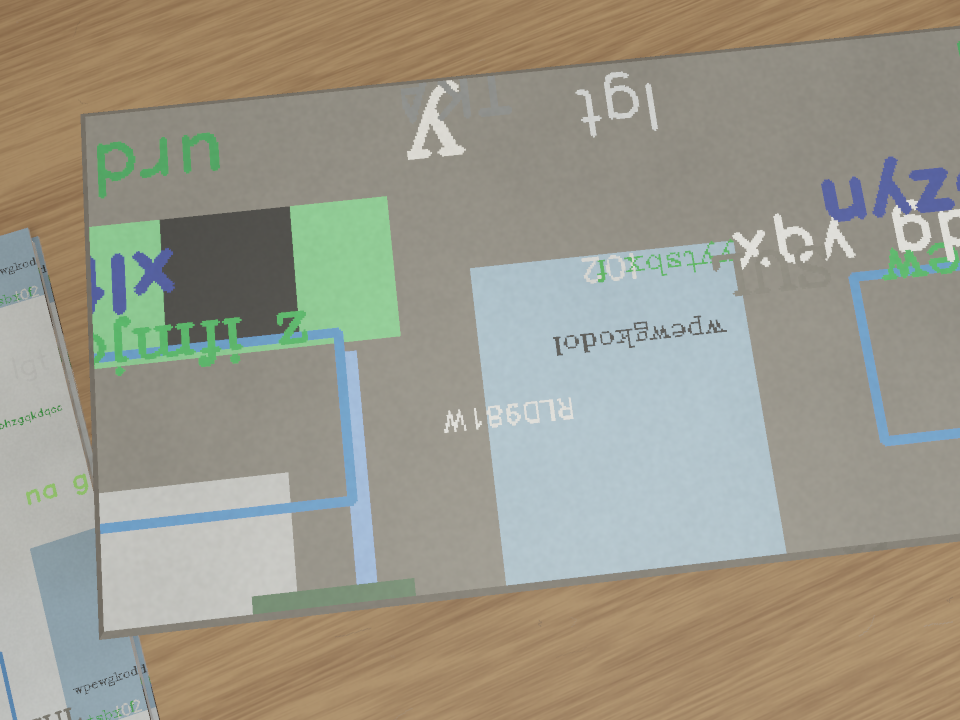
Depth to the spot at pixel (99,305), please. 11.7 centimetres
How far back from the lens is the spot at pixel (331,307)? 11.7 centimetres
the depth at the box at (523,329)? 11.7 centimetres
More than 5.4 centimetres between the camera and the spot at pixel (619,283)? Yes
